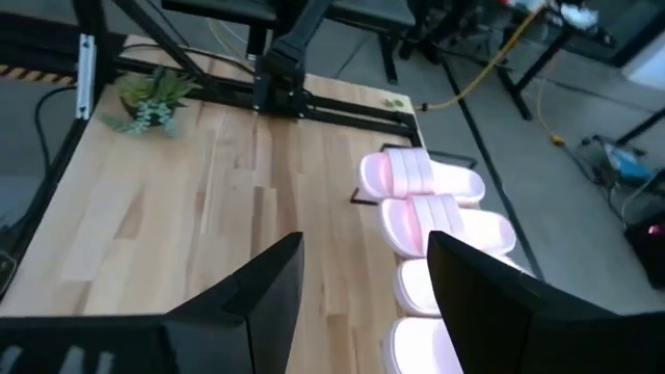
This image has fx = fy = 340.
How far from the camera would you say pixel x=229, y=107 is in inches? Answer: Estimated at 30 inches.
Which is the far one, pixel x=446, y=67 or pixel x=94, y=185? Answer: I'd go with pixel x=446, y=67.
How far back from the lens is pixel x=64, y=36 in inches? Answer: It's about 28 inches away.
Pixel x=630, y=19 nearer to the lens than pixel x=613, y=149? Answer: no
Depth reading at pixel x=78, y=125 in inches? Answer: It's roughly 24 inches from the lens.
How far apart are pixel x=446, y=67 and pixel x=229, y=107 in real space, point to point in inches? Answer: About 115 inches, straight-line.
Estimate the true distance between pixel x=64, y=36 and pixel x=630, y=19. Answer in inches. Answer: 216 inches
